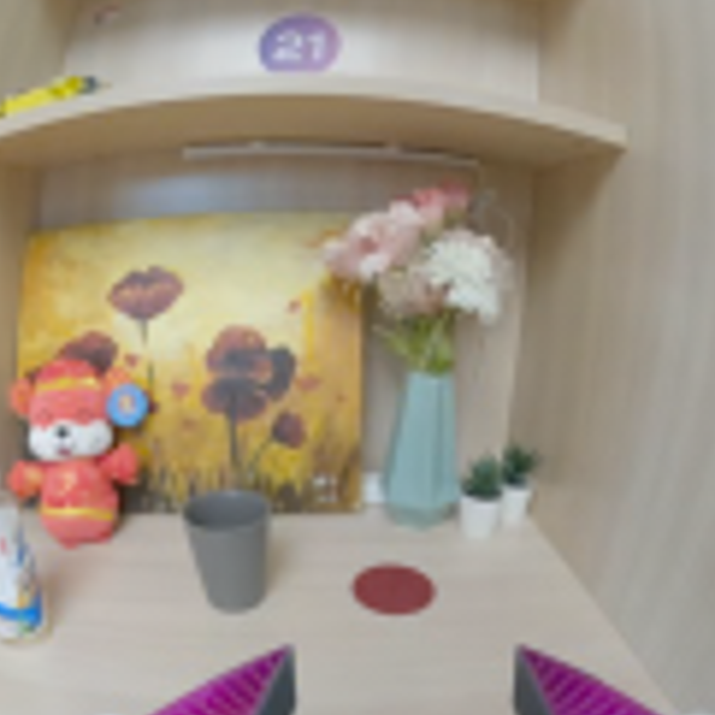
What's the spatial distance between the desk at (357, 682) and the shelf at (280, 121)? (Unit: mm) A rough figure will do.
Answer:
580 mm
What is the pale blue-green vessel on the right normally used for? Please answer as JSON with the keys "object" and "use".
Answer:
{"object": "vase", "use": "holding and displaying flowers"}
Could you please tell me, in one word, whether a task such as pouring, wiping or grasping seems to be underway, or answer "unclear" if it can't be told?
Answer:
Unclear
Straight-line distance, the pale blue vase at (422, 434) to the spot at pixel (522, 582)? (Unit: mm) A rough figure will do.
Answer:
214 mm
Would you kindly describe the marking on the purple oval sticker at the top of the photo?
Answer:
The number 21 in white
